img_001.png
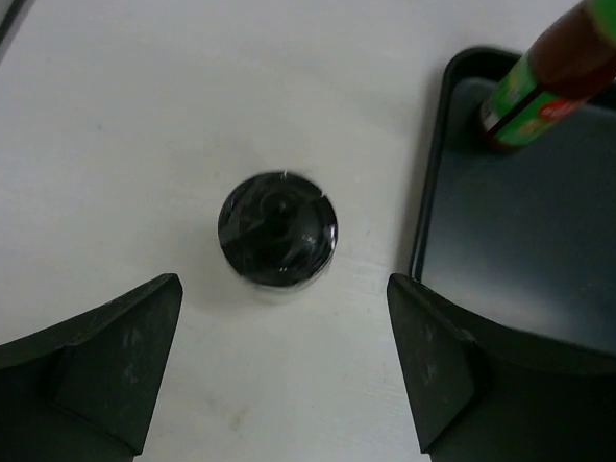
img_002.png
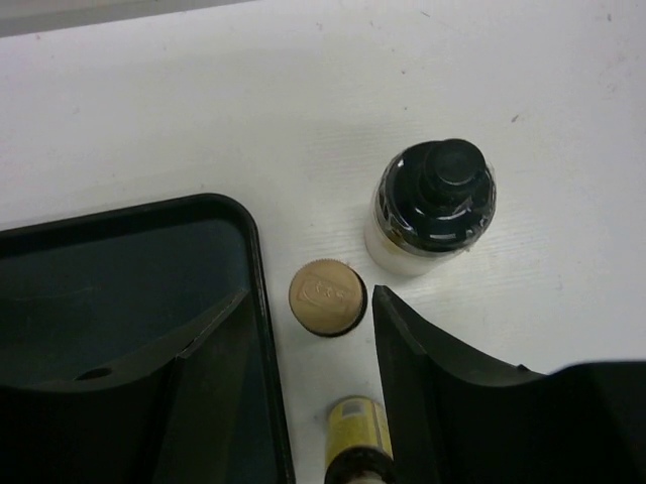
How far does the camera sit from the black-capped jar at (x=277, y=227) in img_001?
19.4 centimetres
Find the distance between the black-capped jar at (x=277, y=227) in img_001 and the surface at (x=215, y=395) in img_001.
16.2 centimetres
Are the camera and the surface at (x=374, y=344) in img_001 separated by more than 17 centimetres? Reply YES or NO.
YES
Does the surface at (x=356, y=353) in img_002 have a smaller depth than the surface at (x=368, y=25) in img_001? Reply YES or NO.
YES
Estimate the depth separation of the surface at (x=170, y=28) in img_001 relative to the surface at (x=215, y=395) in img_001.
6.8 centimetres
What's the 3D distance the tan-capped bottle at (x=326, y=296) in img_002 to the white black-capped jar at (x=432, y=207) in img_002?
7.6 centimetres
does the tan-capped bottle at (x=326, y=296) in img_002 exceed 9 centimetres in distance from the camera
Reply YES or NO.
YES
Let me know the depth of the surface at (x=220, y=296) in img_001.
30.5 centimetres
